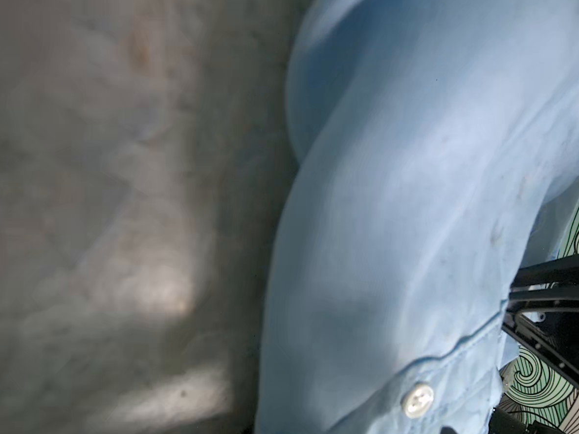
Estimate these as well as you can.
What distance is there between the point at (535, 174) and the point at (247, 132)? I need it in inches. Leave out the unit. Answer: 3.9
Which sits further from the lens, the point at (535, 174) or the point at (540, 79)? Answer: point at (535, 174)
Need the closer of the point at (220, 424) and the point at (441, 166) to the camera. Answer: point at (441, 166)
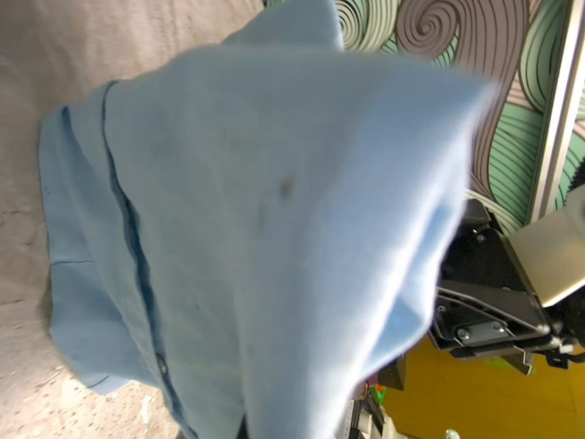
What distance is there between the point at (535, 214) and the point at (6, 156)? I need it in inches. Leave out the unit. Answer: 31.5
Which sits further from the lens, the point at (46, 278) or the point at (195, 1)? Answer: point at (195, 1)
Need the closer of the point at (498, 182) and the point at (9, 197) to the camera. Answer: point at (9, 197)
